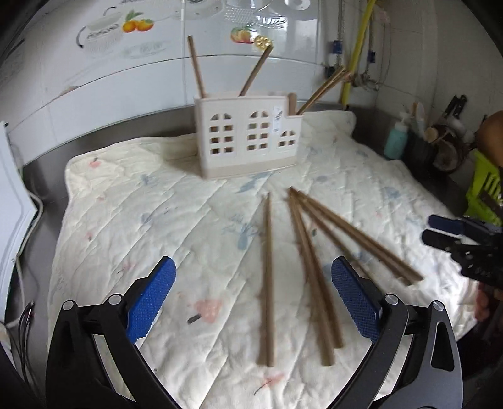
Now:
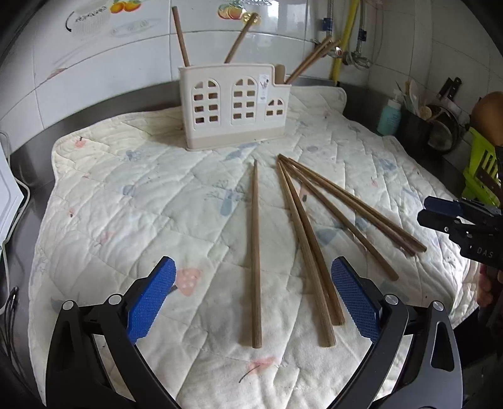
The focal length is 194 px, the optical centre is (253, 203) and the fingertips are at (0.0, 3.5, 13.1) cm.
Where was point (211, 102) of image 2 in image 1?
[226, 134]
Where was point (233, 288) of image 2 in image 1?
[250, 317]
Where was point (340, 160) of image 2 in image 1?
[348, 190]
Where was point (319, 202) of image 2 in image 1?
[327, 236]
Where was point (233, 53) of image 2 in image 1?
[249, 85]
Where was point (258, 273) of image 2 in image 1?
[272, 302]
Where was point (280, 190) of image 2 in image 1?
[292, 224]
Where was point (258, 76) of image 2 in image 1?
[272, 108]
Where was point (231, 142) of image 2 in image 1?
[245, 172]
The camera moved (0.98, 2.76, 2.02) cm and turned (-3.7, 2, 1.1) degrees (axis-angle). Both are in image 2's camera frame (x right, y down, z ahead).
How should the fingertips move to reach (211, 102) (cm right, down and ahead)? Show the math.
In image 1: (226, 134)
Lens distortion: too large to triangulate
Depth ≈ 26.6 cm
Right of the camera ≈ -6.5 cm
Down from the camera ≈ -15.6 cm
Offset = (right, down, depth) - fingertips = (-6.5, -15.6, 26.6) - (0.0, 3.5, 13.1) = (-6.5, -19.1, 13.5) cm
Would closing now pinch that exact spot? no
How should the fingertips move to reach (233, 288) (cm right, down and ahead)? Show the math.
In image 1: (250, 317)
Lens distortion: too large to triangulate
Depth ≈ 14.7 cm
Right of the camera ≈ -1.7 cm
Down from the camera ≈ 6.9 cm
Offset = (right, down, depth) - fingertips = (-1.7, 6.9, 14.7) - (0.0, 3.5, 13.1) = (-1.7, 3.4, 1.6) cm
Would closing now pinch that exact spot? no
